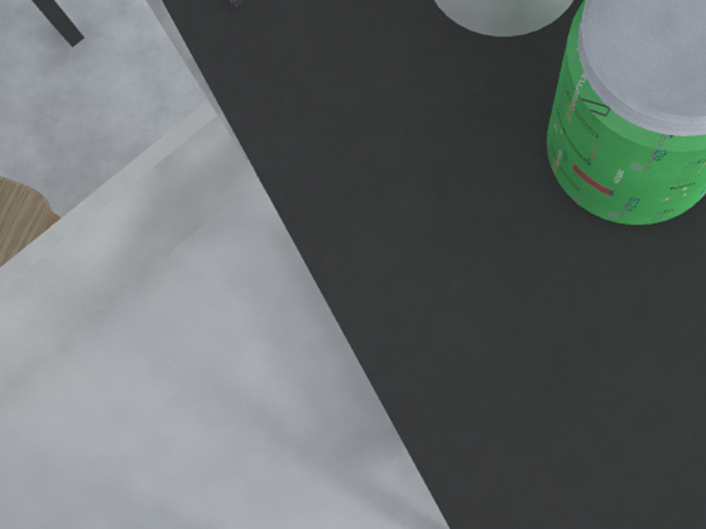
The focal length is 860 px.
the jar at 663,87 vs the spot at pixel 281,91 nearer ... The jar at 663,87.
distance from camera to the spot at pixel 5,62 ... 75.0 inches.
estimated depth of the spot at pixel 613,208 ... 16.0 inches.
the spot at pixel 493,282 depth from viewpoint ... 16.8 inches.
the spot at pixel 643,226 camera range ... 16.7 inches.
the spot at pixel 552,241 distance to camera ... 16.9 inches.
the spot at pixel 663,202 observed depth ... 15.3 inches.
